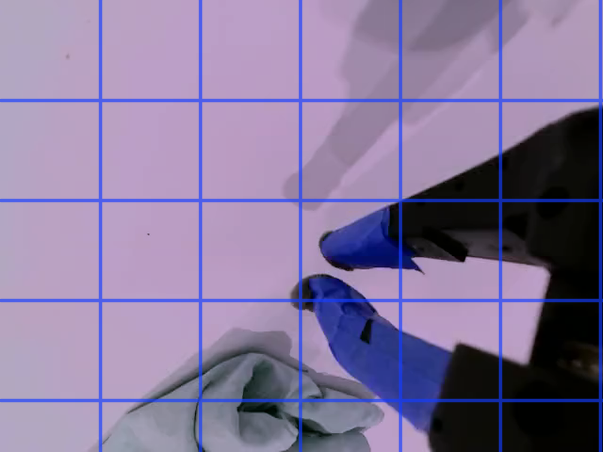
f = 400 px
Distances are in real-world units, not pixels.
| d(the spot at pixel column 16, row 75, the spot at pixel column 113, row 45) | 2.2cm. |
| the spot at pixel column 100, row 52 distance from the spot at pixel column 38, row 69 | 1.4cm. |
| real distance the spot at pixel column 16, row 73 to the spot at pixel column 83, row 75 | 1.3cm. |
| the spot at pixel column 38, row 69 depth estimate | 9.4cm. |
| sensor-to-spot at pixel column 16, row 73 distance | 9.3cm. |
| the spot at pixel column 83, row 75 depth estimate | 9.8cm. |
